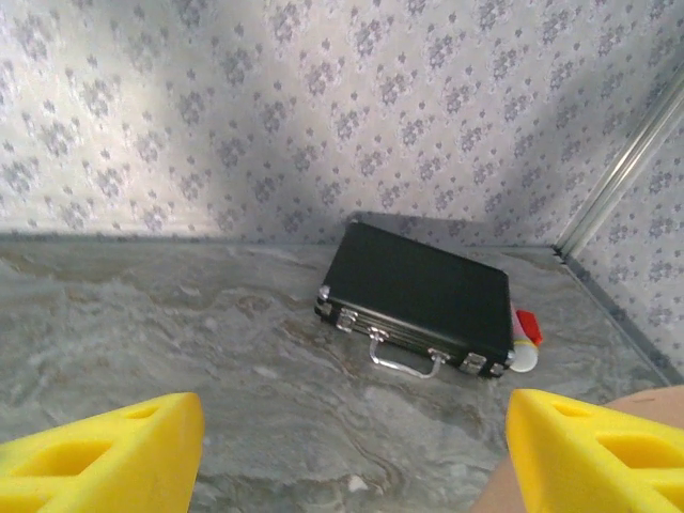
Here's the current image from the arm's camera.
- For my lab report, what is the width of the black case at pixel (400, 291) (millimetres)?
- Roughly 290 millimetres.
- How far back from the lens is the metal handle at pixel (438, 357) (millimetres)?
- Roughly 605 millimetres.
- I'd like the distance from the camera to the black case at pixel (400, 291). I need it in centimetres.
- Roughly 64.1 centimetres.
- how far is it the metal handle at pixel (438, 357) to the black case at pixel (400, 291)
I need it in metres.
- Roughly 0.112 metres.
